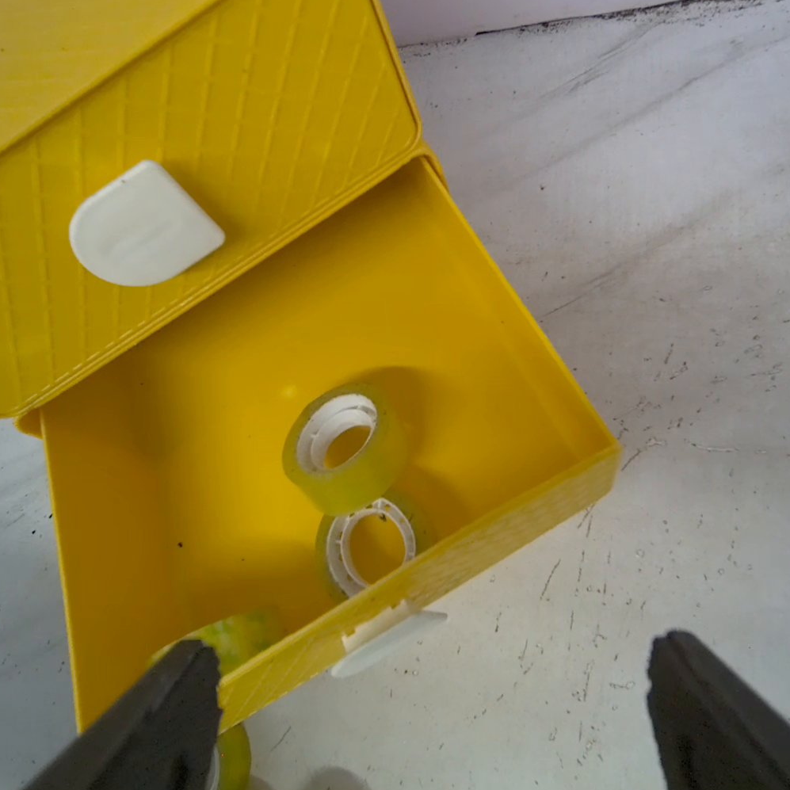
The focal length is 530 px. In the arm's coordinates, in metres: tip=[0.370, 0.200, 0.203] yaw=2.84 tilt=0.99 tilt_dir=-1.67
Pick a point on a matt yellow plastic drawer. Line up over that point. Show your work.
Matt yellow plastic drawer: at (59, 39)
Going straight down, the gripper lands at: (547, 669)
Error right in the image ≈ -0.103 m
Error up in the image ≈ 0.151 m
Image right, in the arm's axes = (cos(yaw), sin(yaw)) = (cos(2.84), sin(2.84)) = (-0.955, 0.297)
Image up, in the arm's axes = (-sin(yaw), cos(yaw)) = (-0.297, -0.955)
Move = error right × image right + error up × image up = -0.103 × (-0.955, 0.297) + 0.151 × (-0.297, -0.955) = (0.054, -0.175) m
New position = tip + move = (0.370, 0.200) + (0.054, -0.175) = (0.424, 0.025) m
Distance to move = √(0.054² + (-0.175)²) = 0.183 m
Lined up already (within 0.02 m)? 0.183 ≥ 0.02, so no
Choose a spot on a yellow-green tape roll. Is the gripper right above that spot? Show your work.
Yellow-green tape roll: at (349, 484)
Going straight down, the gripper lands at: (547, 669)
Error right in the image ≈ -0.055 m
Error up in the image ≈ 0.056 m
Image right, in the arm's axes = (cos(yaw), sin(yaw)) = (cos(2.84), sin(2.84)) = (-0.955, 0.297)
Image up, in the arm's axes = (-sin(yaw), cos(yaw)) = (-0.297, -0.955)
Move = error right × image right + error up × image up = -0.055 × (-0.955, 0.297) + 0.056 × (-0.297, -0.955) = (0.036, -0.070) m
New position = tip + move = (0.370, 0.200) + (0.036, -0.070) = (0.406, 0.130) m
Distance to move = √(0.036² + (-0.070)²) = 0.079 m
Lined up (within 0.02 m)? 0.079 ≥ 0.02, so no
